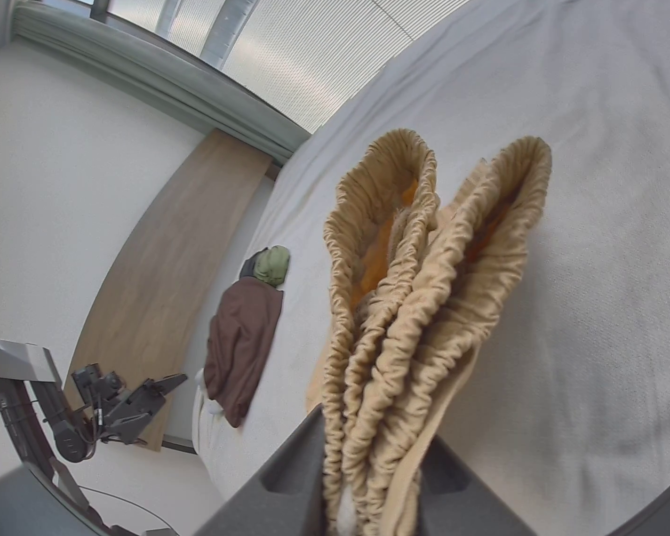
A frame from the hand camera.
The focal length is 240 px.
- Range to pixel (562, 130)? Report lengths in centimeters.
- 14.0 cm.
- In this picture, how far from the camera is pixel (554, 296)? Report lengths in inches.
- 4.6 in.
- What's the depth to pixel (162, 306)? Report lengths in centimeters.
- 83.1 cm.
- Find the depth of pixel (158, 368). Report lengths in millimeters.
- 744 mm.
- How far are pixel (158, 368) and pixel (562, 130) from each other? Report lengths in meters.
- 1.136 m.
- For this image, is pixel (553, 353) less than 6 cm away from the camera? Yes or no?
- No.
